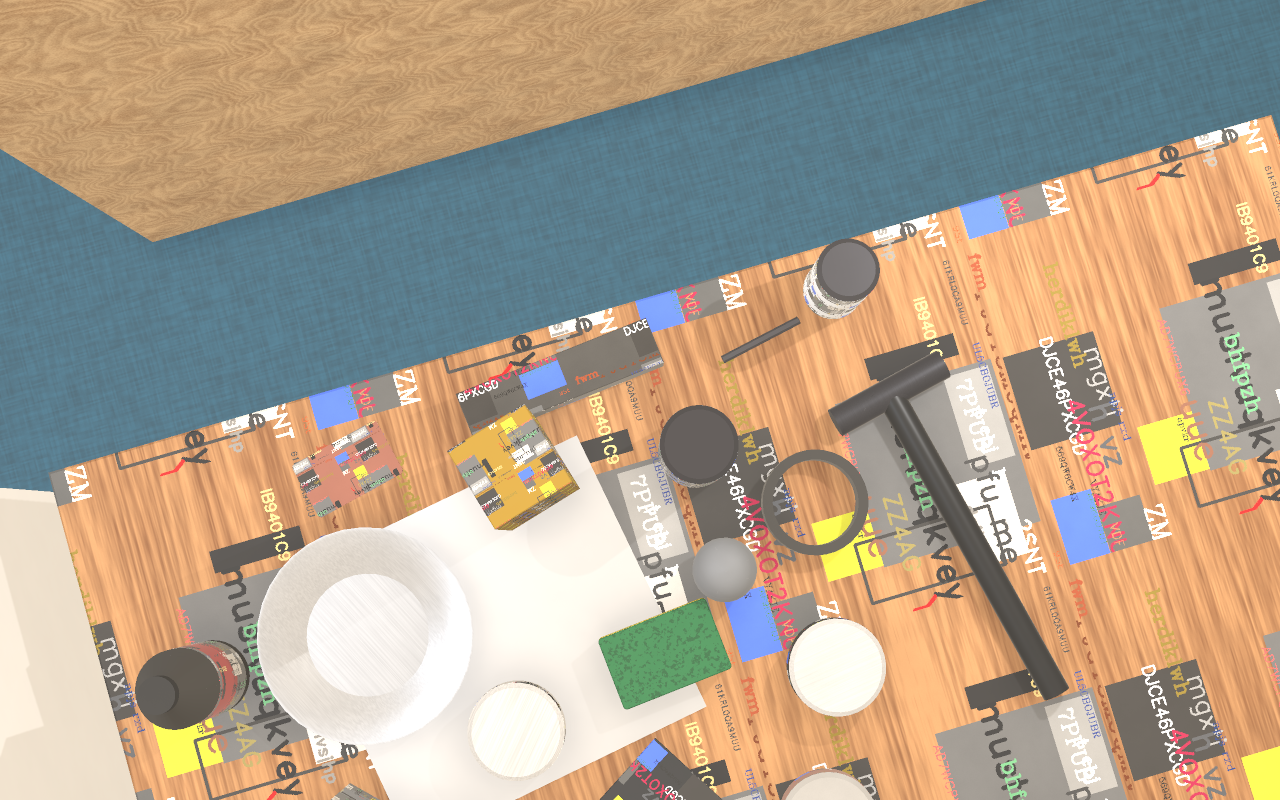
How far is it from the can at (841, 278) over to the bottle at (191, 684), in m?
0.62m

What would you say the width of the plate is, in m?
0.19m

At what distance from the camera does the bottle appear, in m?
1.50m

